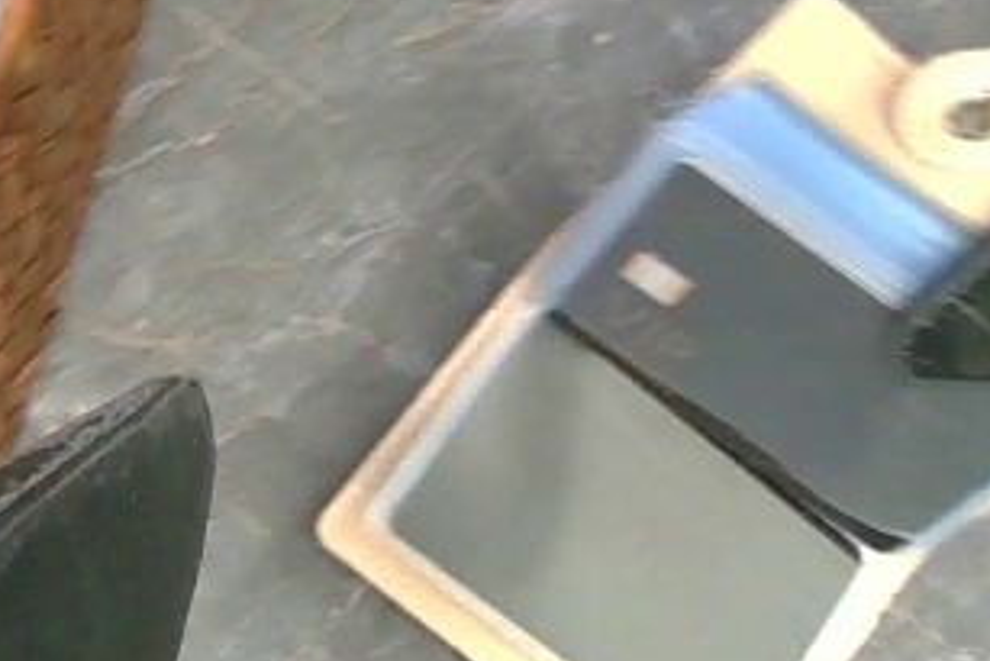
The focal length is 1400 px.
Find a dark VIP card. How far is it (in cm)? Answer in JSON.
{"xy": [733, 320], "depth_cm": 26.1}
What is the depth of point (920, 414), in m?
0.26
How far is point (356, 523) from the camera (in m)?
0.29
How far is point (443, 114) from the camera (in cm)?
32.3
